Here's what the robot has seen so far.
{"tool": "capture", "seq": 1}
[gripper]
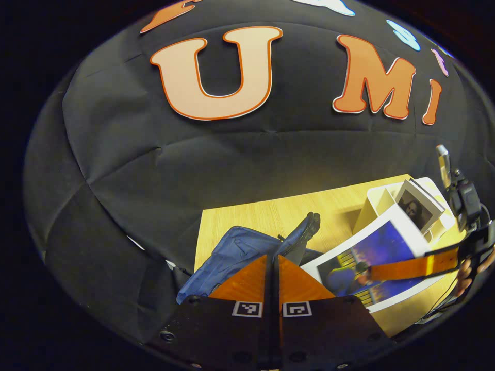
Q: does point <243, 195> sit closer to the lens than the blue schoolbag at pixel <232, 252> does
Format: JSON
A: {"value": false}
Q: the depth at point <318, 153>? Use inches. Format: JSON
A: {"value_in": 20.0}
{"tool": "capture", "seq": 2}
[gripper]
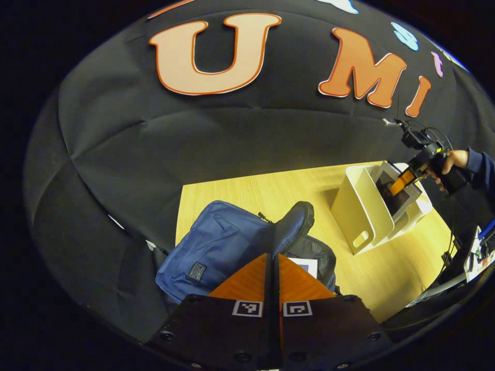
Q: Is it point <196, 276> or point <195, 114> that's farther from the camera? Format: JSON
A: {"value": "point <195, 114>"}
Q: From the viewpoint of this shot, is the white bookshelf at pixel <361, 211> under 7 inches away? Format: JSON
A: {"value": false}
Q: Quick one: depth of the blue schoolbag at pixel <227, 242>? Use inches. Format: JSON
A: {"value_in": 14.4}
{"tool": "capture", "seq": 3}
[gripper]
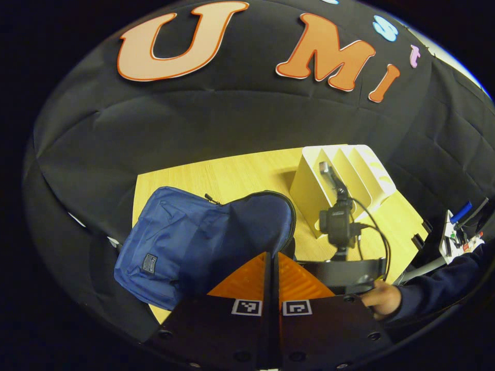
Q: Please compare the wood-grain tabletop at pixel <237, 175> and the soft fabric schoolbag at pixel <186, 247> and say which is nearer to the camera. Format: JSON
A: {"value": "soft fabric schoolbag"}
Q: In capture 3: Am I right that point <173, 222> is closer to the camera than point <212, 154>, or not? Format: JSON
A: {"value": true}
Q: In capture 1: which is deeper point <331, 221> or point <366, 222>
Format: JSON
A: {"value": "point <331, 221>"}
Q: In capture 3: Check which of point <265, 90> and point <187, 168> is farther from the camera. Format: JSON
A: {"value": "point <187, 168>"}
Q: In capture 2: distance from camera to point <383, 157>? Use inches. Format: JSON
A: {"value_in": 26.8}
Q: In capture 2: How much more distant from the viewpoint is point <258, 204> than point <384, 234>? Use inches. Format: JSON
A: {"value_in": 9.8}
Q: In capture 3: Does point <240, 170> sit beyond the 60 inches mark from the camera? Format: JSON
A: {"value": false}
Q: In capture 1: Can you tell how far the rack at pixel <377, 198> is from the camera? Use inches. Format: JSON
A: {"value_in": 15.2}
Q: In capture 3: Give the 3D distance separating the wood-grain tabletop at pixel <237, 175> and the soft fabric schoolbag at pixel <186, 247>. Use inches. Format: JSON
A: {"value_in": 14.5}
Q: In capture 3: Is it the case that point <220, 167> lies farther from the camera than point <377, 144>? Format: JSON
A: {"value": false}
